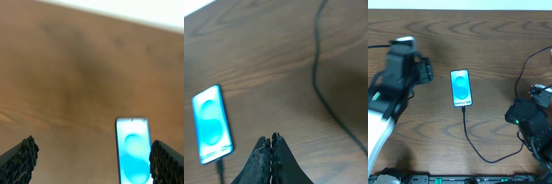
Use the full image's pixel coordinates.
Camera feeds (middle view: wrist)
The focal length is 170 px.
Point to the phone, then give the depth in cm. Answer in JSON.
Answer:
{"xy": [211, 124], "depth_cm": 34.2}

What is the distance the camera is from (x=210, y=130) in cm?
33.8

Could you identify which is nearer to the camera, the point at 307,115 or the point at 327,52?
the point at 307,115

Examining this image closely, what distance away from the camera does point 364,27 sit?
324mm

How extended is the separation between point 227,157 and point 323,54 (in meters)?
0.275

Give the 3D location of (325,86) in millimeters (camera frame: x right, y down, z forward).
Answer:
(89, -10, 306)

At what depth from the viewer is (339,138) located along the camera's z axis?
0.269 m

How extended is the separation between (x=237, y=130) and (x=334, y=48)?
24.9cm

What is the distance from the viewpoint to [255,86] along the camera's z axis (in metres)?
0.353

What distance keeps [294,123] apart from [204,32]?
379 mm

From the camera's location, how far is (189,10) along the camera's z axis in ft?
1.683

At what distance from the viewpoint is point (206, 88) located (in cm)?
39.5

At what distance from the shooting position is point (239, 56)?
397 mm

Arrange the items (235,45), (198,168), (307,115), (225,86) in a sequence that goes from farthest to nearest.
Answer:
(235,45) → (225,86) → (198,168) → (307,115)

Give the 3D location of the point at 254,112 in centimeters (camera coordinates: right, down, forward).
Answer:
(-4.3, 4.1, 33.2)

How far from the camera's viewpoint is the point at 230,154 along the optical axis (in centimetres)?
31.6

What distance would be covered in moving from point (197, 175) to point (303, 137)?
224 millimetres

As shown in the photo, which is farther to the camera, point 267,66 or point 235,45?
point 235,45
